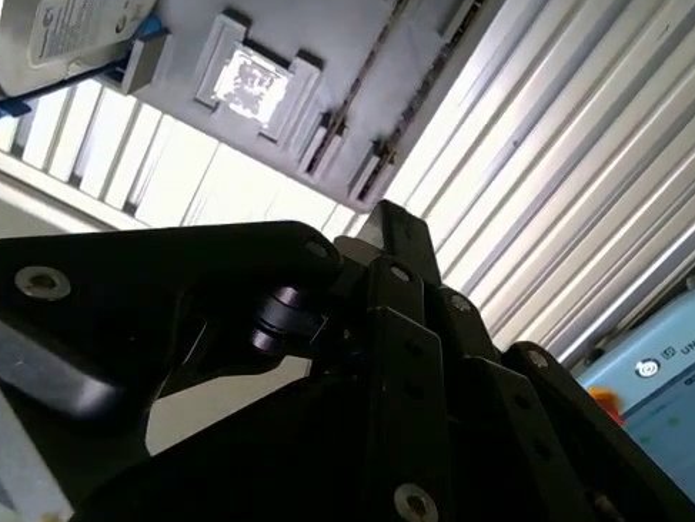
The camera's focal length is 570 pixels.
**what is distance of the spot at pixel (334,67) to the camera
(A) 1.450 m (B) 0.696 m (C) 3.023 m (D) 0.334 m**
(D) 0.334 m

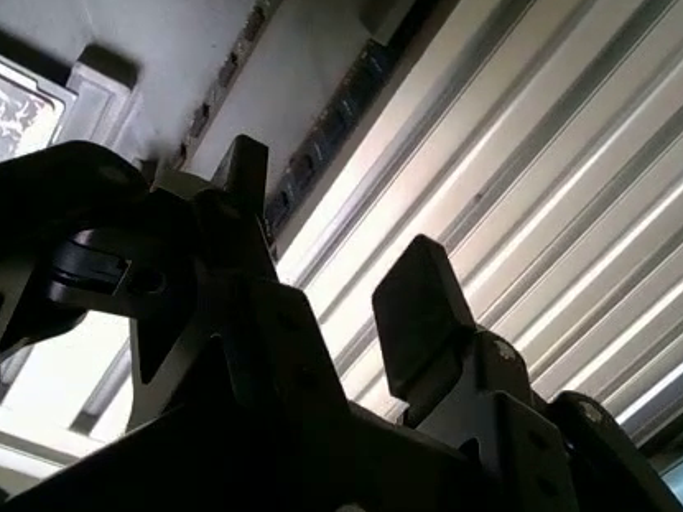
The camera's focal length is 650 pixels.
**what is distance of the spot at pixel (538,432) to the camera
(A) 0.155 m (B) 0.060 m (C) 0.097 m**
(C) 0.097 m

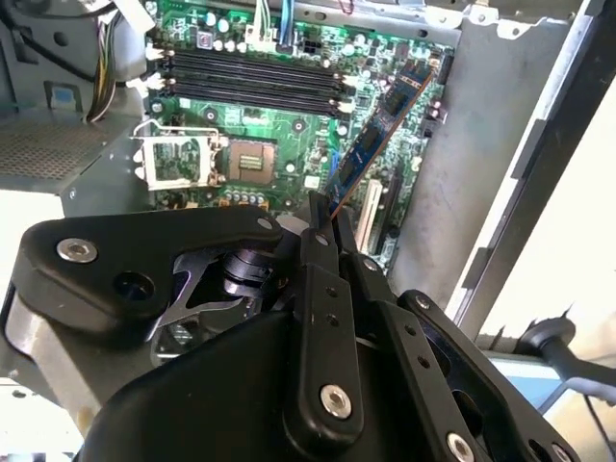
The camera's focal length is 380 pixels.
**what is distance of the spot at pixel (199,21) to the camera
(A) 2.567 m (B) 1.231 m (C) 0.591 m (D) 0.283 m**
(D) 0.283 m

